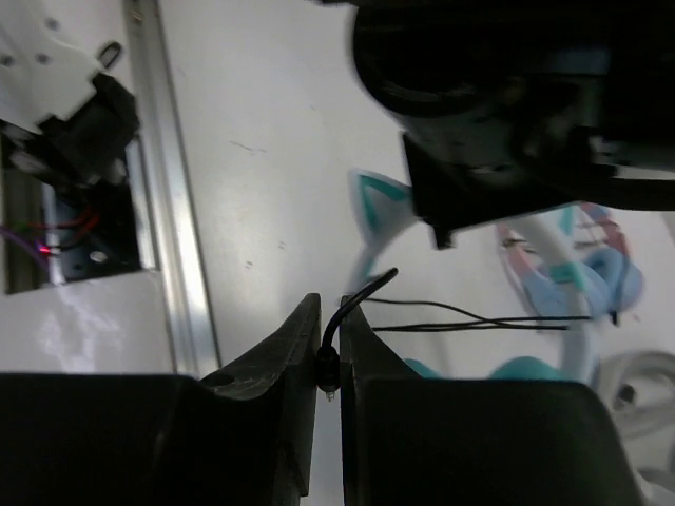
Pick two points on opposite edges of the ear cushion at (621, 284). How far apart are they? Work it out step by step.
Actual size ≈ 7.8 cm
Edges: (603, 248), (632, 305)
Apparent size = √((632 − 603)² + (305 − 248)²) = 64 px
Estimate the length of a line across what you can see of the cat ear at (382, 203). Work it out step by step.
Actual size ≈ 4.4 cm
Edges: (377, 173), (389, 241)
Apparent size = √((389 − 377)² + (241 − 173)²) = 69 px
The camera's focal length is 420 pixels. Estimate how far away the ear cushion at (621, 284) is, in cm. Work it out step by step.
Depth = focal length × actual size ÷ apparent size = 420 × 7.8 ÷ 64 = 51.2 cm
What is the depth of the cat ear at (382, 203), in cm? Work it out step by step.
Depth = focal length × actual size ÷ apparent size = 420 × 4.4 ÷ 69 = 26.8 cm
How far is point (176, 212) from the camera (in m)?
0.433
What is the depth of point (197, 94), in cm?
48.1
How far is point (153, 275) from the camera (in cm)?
40.2
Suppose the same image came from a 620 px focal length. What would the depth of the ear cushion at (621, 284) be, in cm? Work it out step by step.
Depth = focal length × actual size ÷ apparent size = 620 × 7.8 ÷ 64 = 75.6 cm
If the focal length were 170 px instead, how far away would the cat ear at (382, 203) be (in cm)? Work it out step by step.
Depth = focal length × actual size ÷ apparent size = 170 × 4.4 ÷ 69 = 10.8 cm
